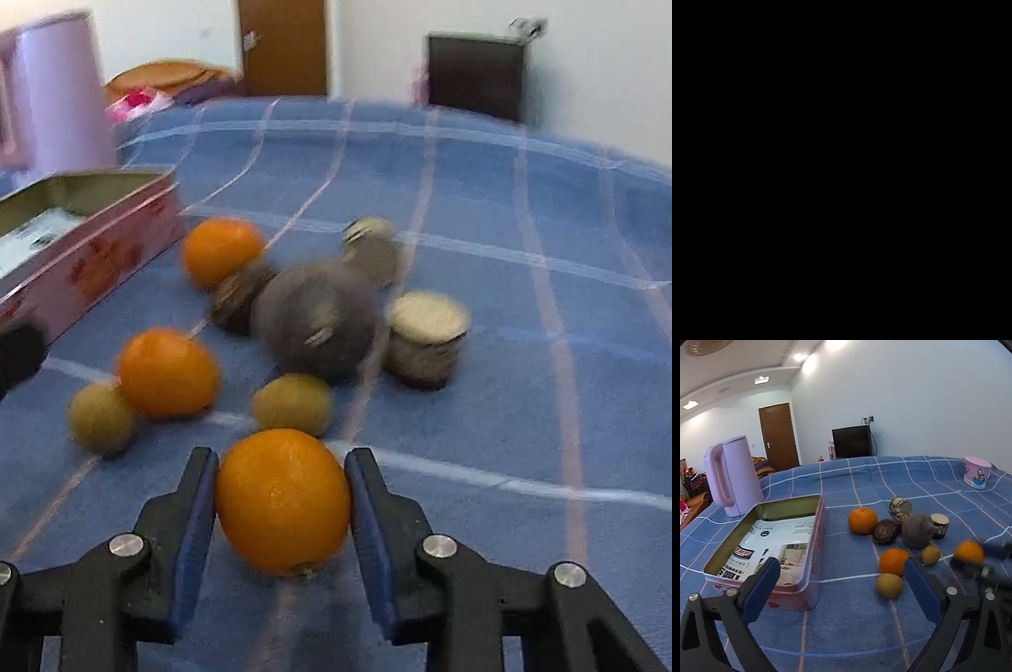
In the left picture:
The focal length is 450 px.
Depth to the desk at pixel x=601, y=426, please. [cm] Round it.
15 centimeters
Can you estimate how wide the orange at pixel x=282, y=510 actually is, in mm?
31 millimeters
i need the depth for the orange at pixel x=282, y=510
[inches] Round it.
4 inches
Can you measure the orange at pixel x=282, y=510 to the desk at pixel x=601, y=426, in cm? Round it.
14 centimeters
